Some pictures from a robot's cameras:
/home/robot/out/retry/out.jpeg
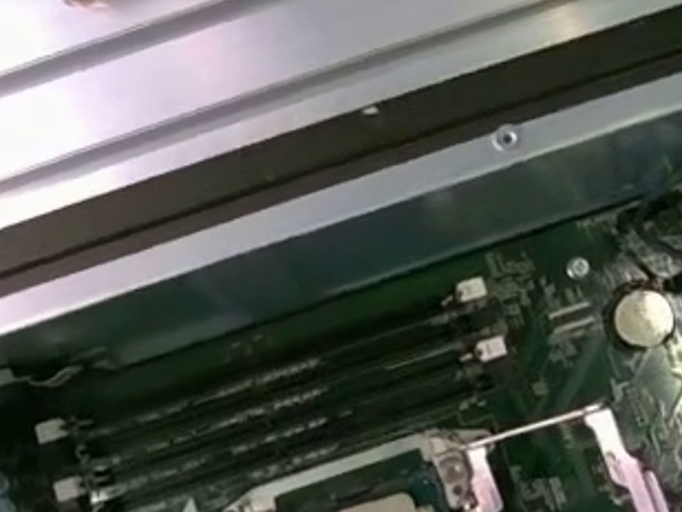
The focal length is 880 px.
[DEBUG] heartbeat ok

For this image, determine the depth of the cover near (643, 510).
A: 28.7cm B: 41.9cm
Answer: A: 28.7cm
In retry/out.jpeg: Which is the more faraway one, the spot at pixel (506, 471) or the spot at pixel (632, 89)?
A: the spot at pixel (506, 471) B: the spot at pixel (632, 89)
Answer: A: the spot at pixel (506, 471)
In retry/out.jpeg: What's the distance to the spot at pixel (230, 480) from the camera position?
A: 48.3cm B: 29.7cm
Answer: B: 29.7cm
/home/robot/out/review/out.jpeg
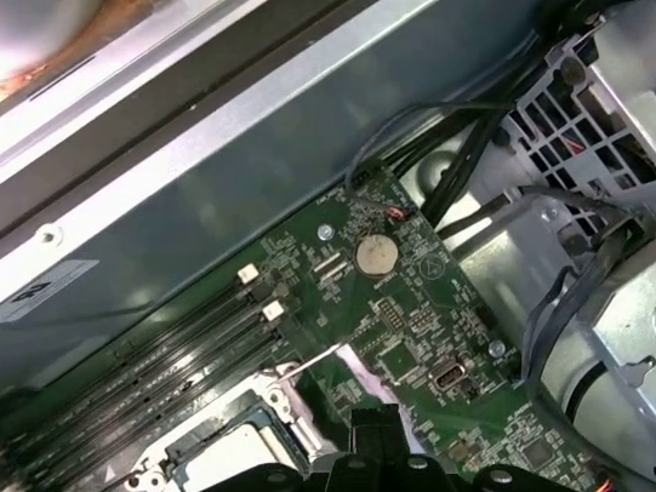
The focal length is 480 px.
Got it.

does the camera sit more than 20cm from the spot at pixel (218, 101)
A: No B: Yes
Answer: A: No
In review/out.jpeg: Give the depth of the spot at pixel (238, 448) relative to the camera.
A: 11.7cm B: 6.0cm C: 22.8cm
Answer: C: 22.8cm
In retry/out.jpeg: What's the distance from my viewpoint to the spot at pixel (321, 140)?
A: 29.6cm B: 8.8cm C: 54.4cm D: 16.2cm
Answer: D: 16.2cm
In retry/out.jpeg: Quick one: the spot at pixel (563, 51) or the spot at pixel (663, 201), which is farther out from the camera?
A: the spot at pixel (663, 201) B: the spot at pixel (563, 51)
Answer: A: the spot at pixel (663, 201)
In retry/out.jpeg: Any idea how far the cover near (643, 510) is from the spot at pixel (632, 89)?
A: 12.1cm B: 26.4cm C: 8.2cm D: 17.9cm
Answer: D: 17.9cm
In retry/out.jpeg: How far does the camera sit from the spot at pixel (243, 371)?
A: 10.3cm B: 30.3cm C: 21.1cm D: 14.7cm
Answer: B: 30.3cm
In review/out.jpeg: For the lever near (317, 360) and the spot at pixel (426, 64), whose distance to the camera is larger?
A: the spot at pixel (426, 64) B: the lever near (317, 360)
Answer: B: the lever near (317, 360)
